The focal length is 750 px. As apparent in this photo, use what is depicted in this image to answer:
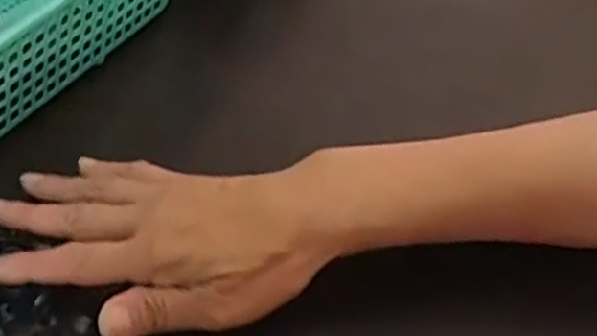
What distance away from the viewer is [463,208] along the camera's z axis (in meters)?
0.376

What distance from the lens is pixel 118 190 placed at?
0.391 meters

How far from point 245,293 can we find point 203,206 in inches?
1.88

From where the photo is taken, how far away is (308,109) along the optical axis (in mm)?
621

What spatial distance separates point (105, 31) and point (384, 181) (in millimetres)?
209

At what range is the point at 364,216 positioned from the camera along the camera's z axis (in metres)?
0.364

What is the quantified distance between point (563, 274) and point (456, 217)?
6.8 centimetres

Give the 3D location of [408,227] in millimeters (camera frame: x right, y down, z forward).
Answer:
(49, 27, 372)

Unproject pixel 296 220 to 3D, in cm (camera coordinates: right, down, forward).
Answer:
(-0.2, 2.4, 35.9)

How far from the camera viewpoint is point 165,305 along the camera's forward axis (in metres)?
0.348

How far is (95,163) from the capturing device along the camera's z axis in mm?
418

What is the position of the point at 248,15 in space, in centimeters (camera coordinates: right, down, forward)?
(-4.0, -12.1, 59.7)

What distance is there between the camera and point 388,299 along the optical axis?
1.312 ft

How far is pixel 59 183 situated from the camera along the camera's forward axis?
15.79 inches

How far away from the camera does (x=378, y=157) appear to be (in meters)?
0.380
